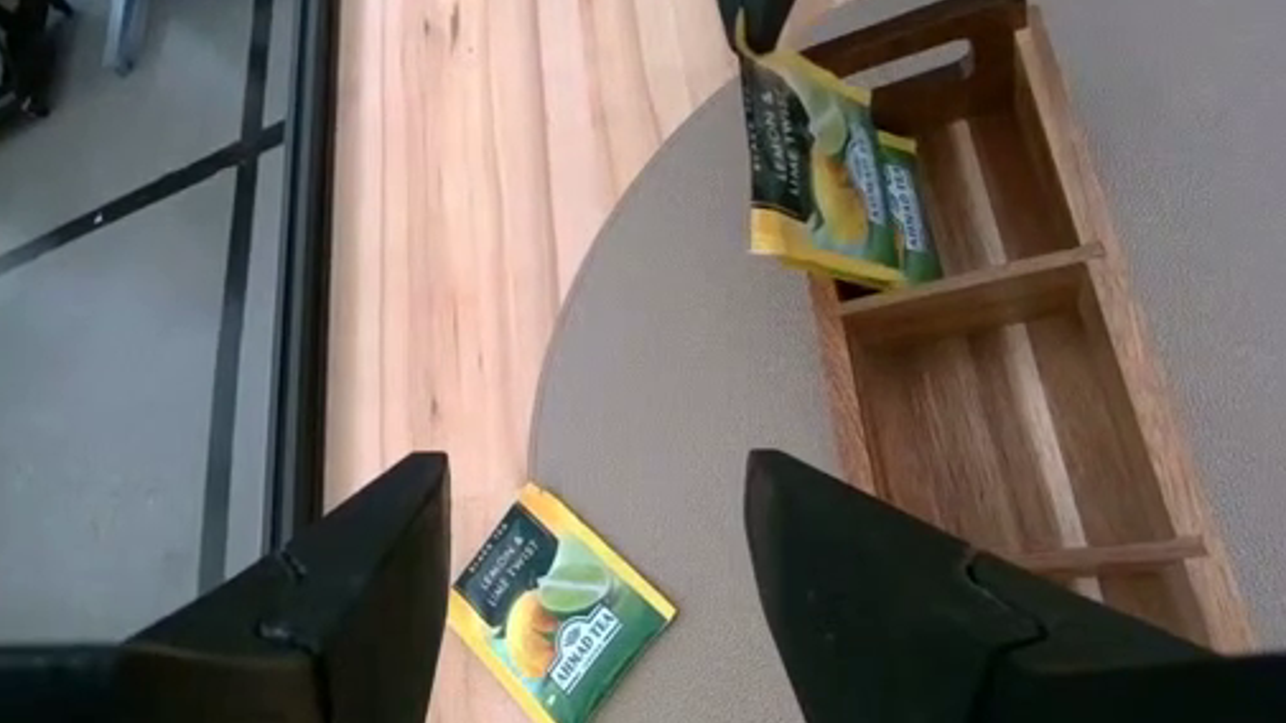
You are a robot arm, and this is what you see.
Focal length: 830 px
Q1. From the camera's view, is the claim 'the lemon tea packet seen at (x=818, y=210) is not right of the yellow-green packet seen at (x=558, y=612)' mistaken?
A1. yes

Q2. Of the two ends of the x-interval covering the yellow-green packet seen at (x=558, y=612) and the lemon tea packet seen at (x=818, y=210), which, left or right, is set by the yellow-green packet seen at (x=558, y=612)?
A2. left

